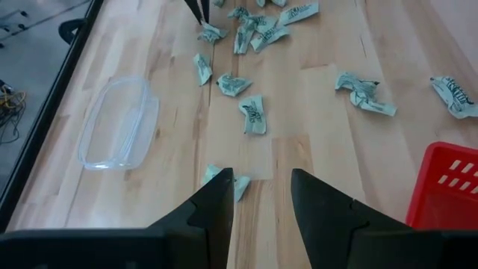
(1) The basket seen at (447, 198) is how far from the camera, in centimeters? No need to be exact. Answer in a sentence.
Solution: The basket seen at (447, 198) lies at roughly 21 cm from the camera.
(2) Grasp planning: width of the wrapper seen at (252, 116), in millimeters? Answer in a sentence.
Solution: The estimated width of the wrapper seen at (252, 116) is 25 mm.
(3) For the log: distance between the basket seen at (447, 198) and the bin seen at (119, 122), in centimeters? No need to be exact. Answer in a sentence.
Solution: In the real scene, the basket seen at (447, 198) and the bin seen at (119, 122) are separated by 44 cm, point to point.
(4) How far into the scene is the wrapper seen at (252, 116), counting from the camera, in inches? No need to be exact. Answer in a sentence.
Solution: The z-distance from the camera to the wrapper seen at (252, 116) is 12 in.
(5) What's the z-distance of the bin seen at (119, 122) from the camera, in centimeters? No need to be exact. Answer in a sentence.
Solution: The bin seen at (119, 122) has a depth from the camera of 41 cm.
